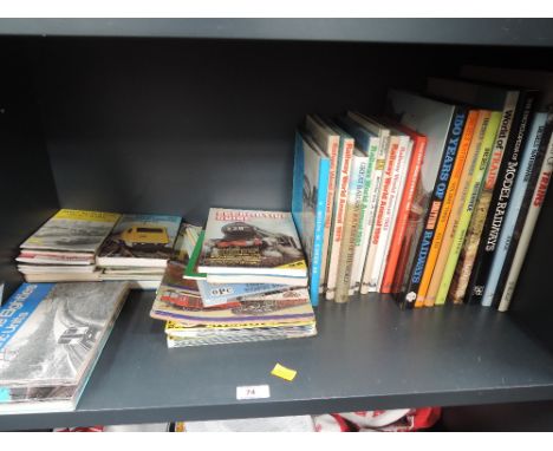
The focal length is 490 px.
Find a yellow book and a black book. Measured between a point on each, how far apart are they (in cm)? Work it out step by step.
Yellow book: at (448, 204), depth: about 68.1 cm
Black book: at (500, 196), depth: about 68.0 cm
Difference in the image plane: about 7.2 cm
Depth difference = 68.1 - 68.0 = 0.1 cm
Distance = sqrt(difference in the image plane^2 + depth difference^2) = sqrt(7.2^2 + 0.1^2) = 7.2 cm
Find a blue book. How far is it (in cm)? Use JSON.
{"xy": [515, 206], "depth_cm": 68.3}
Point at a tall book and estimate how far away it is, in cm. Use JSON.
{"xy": [431, 172], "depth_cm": 66.7}
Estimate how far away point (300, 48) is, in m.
0.774
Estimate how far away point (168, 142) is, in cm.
82.6
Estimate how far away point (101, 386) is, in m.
0.617
